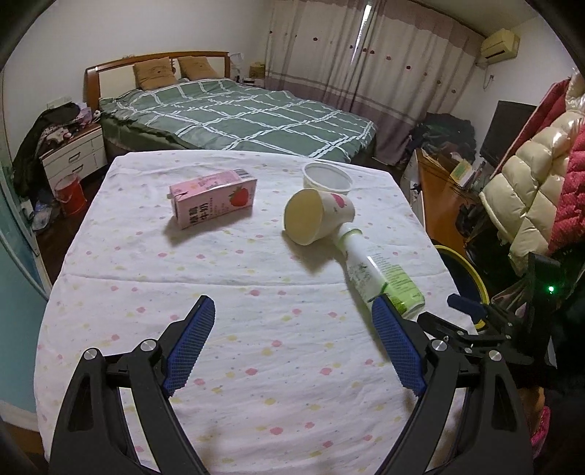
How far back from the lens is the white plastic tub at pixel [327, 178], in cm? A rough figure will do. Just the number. 39
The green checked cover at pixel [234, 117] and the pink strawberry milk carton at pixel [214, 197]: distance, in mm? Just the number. 1188
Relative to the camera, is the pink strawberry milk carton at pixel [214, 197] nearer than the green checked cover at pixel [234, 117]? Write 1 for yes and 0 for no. 1
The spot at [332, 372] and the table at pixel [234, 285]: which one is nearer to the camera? spot at [332, 372]
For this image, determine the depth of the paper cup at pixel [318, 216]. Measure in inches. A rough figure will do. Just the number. 11
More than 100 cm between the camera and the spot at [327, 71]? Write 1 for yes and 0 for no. 1
